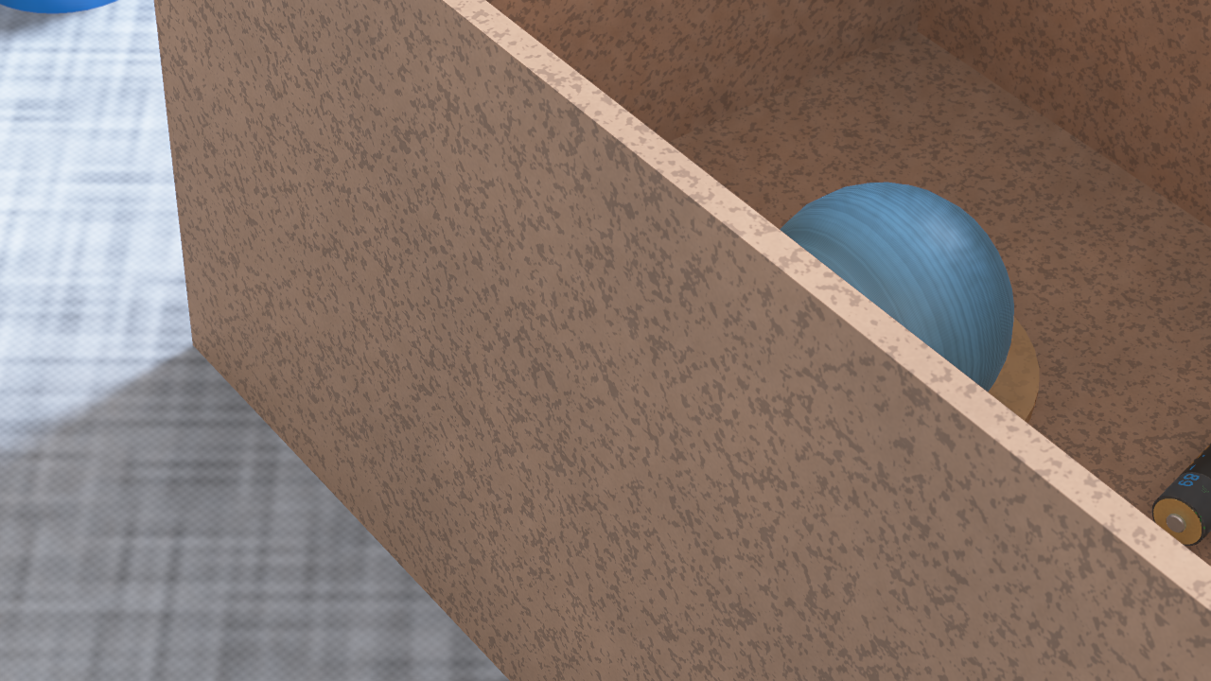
foreground pick, point column 855, row 656 vs point column 213, row 51	point column 855, row 656
estimated depth of point column 101, row 86	68.9cm
how much farther point column 1132, row 78 is than point column 648, row 379	23.4cm
depth reading for point column 172, row 645	52.9cm
point column 455, row 253 depth from viewpoint	46.2cm
point column 455, row 253 → point column 101, row 86 length	26.4cm
